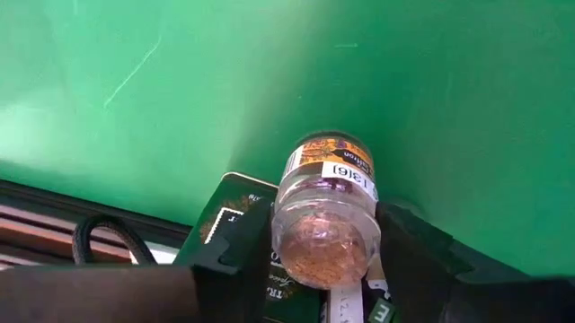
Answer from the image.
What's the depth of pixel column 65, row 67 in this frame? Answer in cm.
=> Pixel column 65, row 67 sits about 14 cm away.
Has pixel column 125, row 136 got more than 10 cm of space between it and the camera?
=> yes
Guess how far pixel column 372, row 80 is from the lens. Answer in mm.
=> That's 123 mm.
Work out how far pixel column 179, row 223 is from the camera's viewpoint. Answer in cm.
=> Somewhere near 19 cm.
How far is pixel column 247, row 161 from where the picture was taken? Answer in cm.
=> Its depth is about 16 cm.
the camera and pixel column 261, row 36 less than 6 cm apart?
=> no
